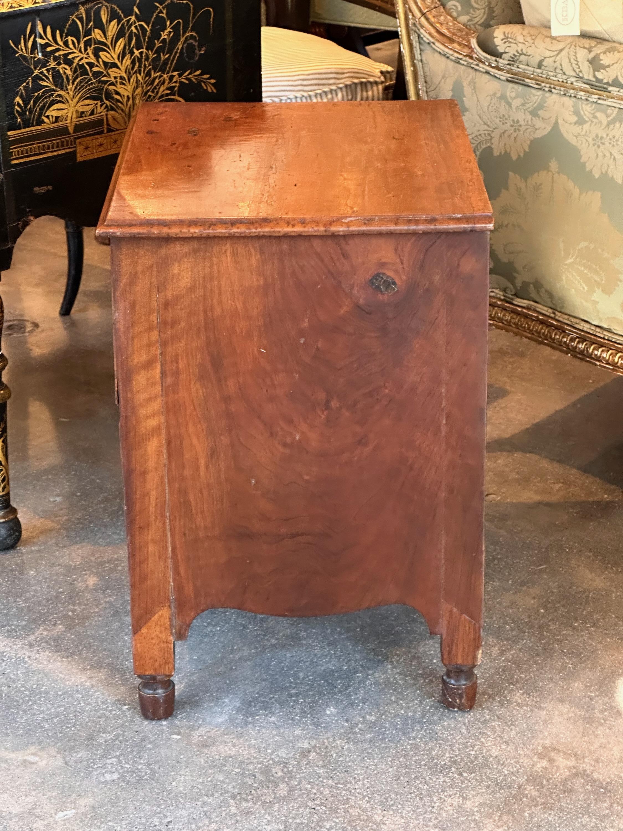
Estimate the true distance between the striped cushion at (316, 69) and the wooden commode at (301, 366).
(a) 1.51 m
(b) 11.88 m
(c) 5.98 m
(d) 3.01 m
(a)

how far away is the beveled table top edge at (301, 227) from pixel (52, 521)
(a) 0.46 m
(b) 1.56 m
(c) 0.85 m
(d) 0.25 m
(c)

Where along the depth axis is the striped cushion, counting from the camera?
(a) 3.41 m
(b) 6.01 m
(a)

